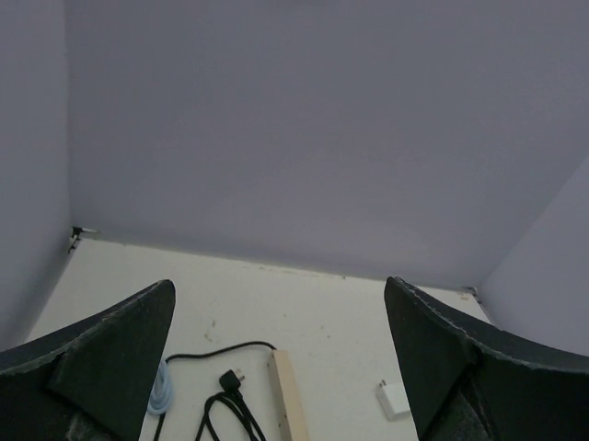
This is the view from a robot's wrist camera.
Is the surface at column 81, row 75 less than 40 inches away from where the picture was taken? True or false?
True

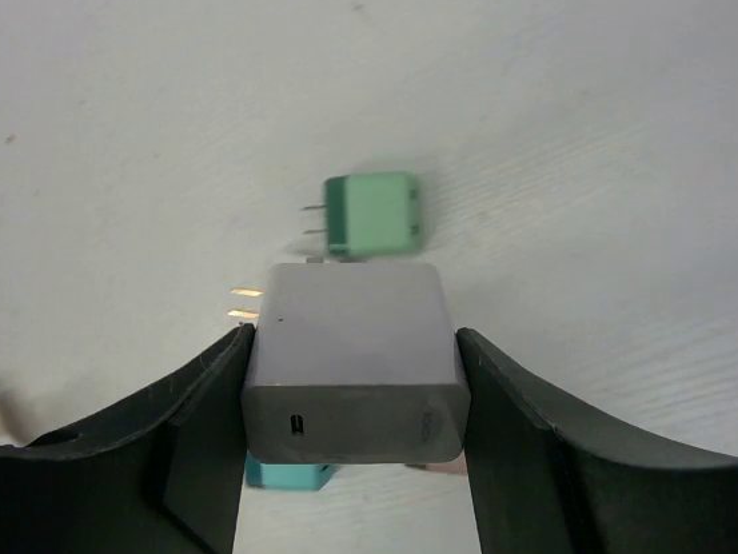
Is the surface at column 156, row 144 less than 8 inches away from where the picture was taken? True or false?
False

